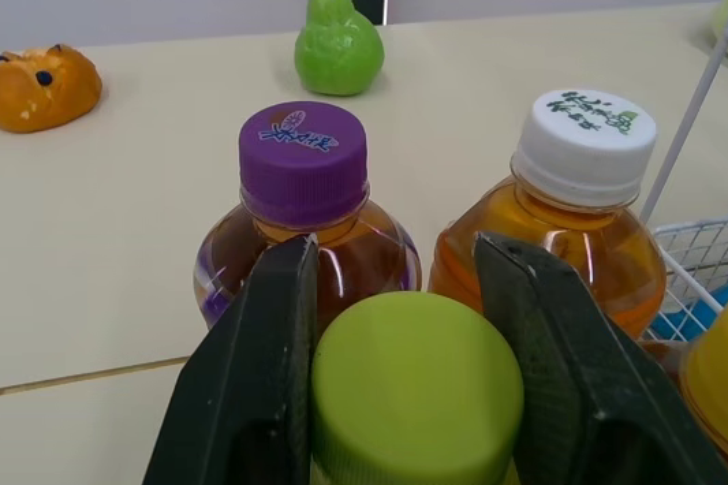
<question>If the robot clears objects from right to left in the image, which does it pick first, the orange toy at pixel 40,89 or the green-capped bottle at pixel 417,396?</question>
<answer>The green-capped bottle</answer>
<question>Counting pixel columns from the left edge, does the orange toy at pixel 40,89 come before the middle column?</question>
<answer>Yes</answer>
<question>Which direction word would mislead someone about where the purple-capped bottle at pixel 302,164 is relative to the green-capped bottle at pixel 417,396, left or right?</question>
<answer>Right</answer>
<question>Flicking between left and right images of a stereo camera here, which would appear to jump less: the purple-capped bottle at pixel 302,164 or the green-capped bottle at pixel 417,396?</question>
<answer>The purple-capped bottle</answer>
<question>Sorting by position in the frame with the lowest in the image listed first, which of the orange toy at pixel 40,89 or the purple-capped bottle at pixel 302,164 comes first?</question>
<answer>The purple-capped bottle</answer>
